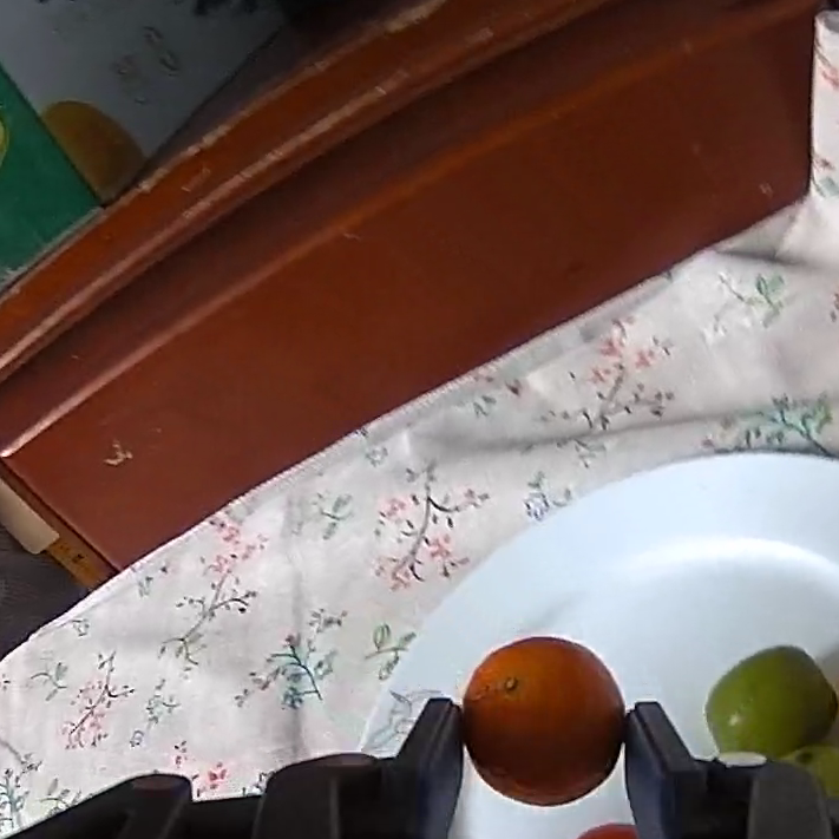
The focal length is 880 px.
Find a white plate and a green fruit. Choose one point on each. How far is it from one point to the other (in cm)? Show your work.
White plate: at (677, 570), depth ~ 27.5 cm
Green fruit: at (775, 703), depth ~ 20.3 cm
Difference in the image plane ~ 3.1 cm
Depth difference = 27.5 - 20.3 = 7.2 cm
Straight-line distance = sqrt(difference in the image plane**2 + depth difference**2) = sqrt(3.1**2 + 7.2**2) = 7.8 cm
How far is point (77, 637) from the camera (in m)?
0.43
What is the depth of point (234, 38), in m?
0.43
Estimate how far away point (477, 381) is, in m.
0.38
